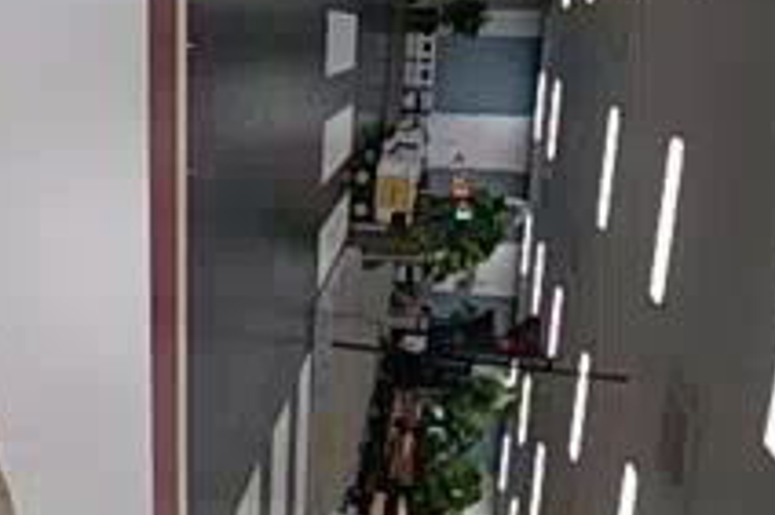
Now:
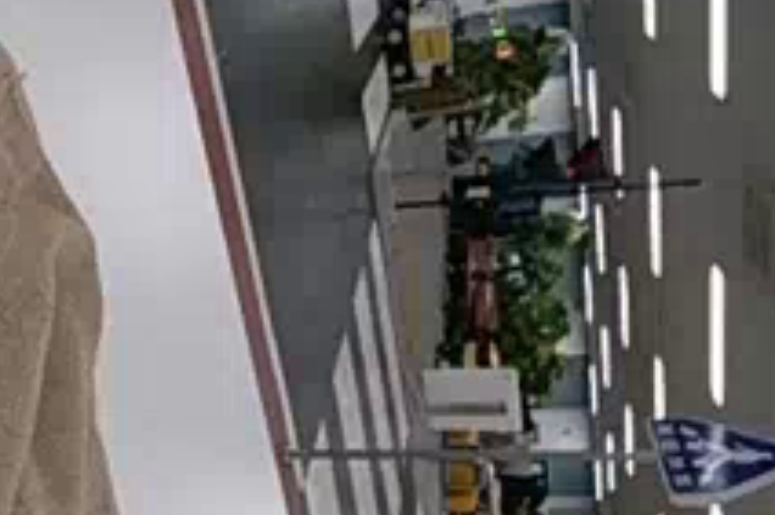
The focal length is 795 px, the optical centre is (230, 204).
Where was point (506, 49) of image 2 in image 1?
[465, 211]
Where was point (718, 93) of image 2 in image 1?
[656, 296]
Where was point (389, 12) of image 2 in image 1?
[361, 152]
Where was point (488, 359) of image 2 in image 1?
[395, 514]
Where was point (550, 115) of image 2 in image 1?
[496, 279]
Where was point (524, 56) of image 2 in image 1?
[481, 222]
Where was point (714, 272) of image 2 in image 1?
[628, 469]
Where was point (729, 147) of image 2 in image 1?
[659, 351]
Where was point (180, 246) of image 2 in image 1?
[104, 474]
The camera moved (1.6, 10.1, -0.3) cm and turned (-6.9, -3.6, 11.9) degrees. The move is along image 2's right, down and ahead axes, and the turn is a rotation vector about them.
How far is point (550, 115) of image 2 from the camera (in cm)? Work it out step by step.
Match in image 1: (496, 279)
Lens distortion: small
With the camera's turn undone = (496, 279) rotated by (6.9, 3.6, -11.9) degrees = (553, 121)
Shift in y = 121 - 115 = 6 px, too small to triangulate
Estimated depth: about 1020.5 cm
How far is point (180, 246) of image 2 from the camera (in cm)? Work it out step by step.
Match in image 1: (104, 474)
Lens distortion: small
With the camera's turn undone = (104, 474) rotated by (6.9, 3.6, -11.9) degrees = (204, 384)
Shift in y = 384 - 246 = 138 px
Pixels from centre = 384 - 204 = 180 px
Depth = (focal length * move down - pixels from centre * move ahead) / shift = (795 * 10.1 - 180 * (-0.3)) / 138 = (8029.5 - (-54)) / 138 = 8083.5 / 138 = 58.6 cm
